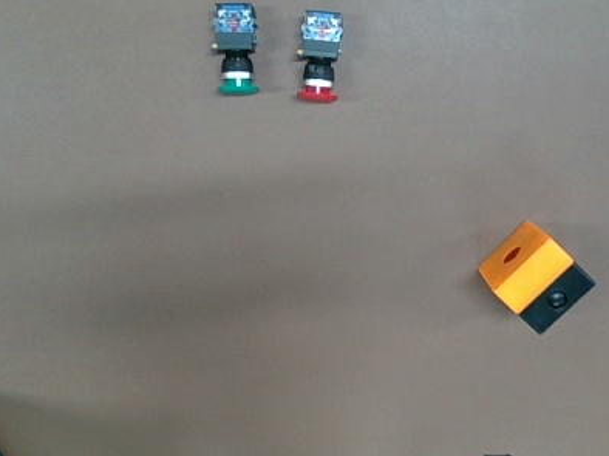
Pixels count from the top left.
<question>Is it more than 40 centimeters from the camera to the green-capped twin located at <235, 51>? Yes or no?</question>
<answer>yes</answer>
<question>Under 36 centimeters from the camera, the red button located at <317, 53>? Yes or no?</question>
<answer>no</answer>
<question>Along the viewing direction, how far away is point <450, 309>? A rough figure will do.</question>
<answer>The image puts point <450, 309> at a depth of 63 centimeters.</answer>
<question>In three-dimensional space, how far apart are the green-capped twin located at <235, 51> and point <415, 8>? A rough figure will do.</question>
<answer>The 3D distance between the green-capped twin located at <235, 51> and point <415, 8> comes to 17 centimeters.</answer>
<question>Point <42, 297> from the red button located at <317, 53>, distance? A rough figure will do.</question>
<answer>The straight-line distance between point <42, 297> and the red button located at <317, 53> is 39 centimeters.</answer>
